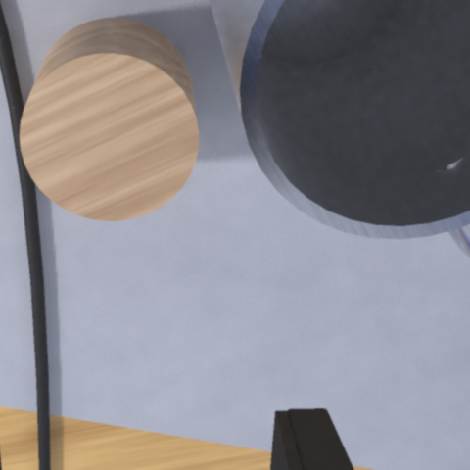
Question: Gripper-to-mug alignment offset, please. Use centimetres. Round it. Just the number. Count left and down as positive.
Answer: -7, -2

Question: Determine whether point (94, 34) is positioned to the right of the gripper in the frame. True or false?
Answer: false

Question: Looking at this frame, how far are the fingertips from the cylinder, in centimetres? Round it. Just the number.
Answer: 13

Question: how far up or down should you move the gripper, in its own frame, to line up on point (94, 34), in centimetres? Round it. Just the number. Use signs: + is down.
Answer: -3

